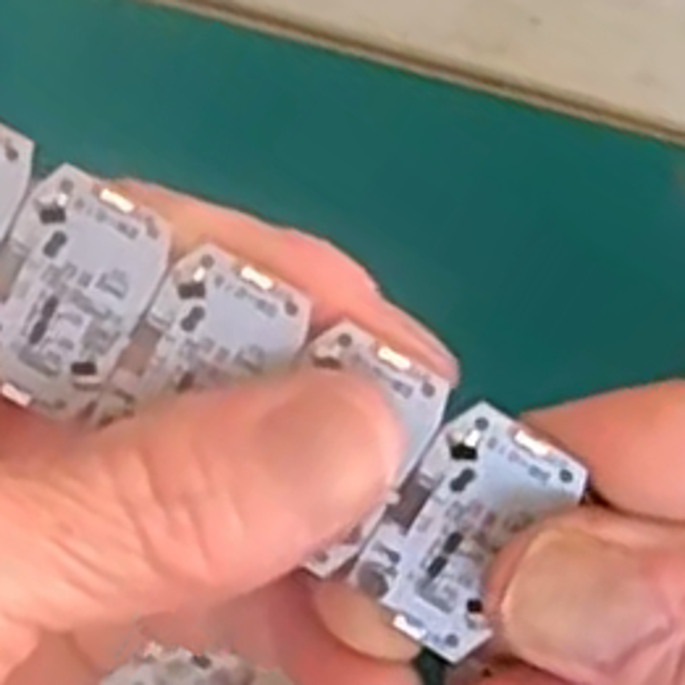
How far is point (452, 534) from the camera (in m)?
0.19
